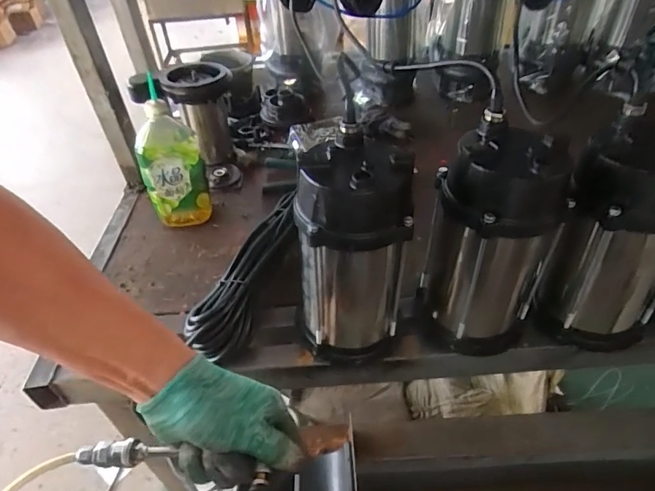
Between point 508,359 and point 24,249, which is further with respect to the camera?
point 508,359

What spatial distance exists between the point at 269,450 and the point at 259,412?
30 millimetres

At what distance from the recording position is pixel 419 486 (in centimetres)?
51.1

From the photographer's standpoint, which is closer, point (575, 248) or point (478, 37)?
point (575, 248)

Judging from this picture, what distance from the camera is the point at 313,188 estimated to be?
0.418 metres

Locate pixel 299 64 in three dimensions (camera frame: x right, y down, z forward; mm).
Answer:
(-73, -472, 1137)

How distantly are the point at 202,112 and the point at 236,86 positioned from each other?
414 mm

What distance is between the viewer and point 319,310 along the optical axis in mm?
522

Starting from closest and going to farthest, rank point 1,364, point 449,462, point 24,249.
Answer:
point 24,249 → point 449,462 → point 1,364

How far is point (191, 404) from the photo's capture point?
0.339m

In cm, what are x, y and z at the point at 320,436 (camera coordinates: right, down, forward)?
(-0.8, 21.0, 48.0)

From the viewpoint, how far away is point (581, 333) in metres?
0.548

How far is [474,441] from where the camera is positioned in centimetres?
46.5

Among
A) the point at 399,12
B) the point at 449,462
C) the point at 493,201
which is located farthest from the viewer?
the point at 399,12

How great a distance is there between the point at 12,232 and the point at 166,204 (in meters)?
0.451

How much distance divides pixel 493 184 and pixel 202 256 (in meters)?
0.486

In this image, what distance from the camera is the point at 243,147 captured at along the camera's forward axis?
102.0cm

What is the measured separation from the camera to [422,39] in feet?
4.369

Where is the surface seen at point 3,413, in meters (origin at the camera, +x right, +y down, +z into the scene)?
(-1.032, 0.534, 1.388)

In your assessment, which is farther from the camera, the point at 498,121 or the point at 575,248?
the point at 575,248

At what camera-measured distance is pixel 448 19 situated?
1.063 meters

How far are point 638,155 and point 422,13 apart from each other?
98.0 centimetres

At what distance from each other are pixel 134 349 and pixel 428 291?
1.275 feet
